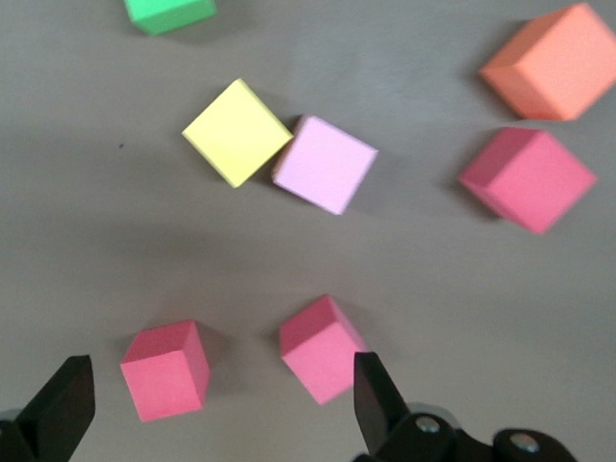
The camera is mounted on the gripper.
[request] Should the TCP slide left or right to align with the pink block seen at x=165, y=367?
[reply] Left, no doubt.
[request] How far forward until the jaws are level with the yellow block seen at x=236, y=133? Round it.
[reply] 0.20 metres or so.
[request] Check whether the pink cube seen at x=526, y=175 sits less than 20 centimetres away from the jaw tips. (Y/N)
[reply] N
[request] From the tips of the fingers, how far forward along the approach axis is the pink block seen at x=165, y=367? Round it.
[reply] Roughly 0.21 metres.
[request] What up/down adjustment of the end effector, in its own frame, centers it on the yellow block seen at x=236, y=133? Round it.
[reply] Move 0.09 metres up.
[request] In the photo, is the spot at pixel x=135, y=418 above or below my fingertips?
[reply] In the photo, the spot at pixel x=135, y=418 is below the fingertips.
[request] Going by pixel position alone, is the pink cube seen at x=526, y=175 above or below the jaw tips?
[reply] The pink cube seen at x=526, y=175 appears above the jaw tips in the photo.
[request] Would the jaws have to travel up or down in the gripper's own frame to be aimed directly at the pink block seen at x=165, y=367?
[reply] The gripper should go down.
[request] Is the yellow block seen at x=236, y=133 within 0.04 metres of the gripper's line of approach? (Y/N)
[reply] N
